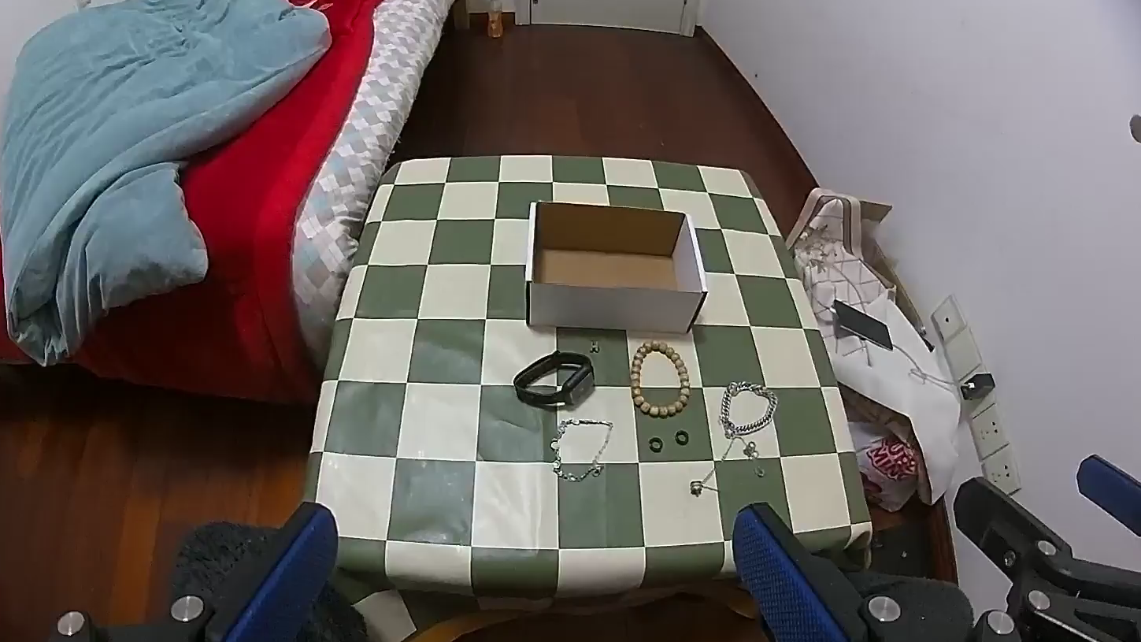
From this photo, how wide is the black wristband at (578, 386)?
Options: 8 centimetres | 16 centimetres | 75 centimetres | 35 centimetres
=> 8 centimetres
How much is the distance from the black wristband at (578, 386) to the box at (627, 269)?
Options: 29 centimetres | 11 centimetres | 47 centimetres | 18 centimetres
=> 18 centimetres
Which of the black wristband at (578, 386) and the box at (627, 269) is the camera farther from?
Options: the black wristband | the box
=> the box
